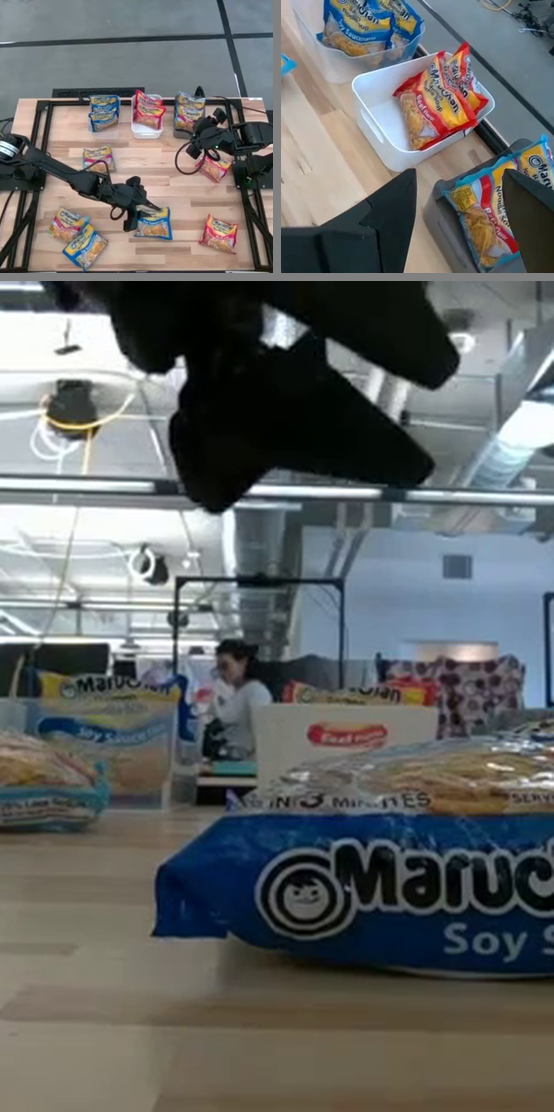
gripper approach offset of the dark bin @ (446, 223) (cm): 15.8
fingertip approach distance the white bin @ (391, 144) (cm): 19.5
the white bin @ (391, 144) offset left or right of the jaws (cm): left 7.3
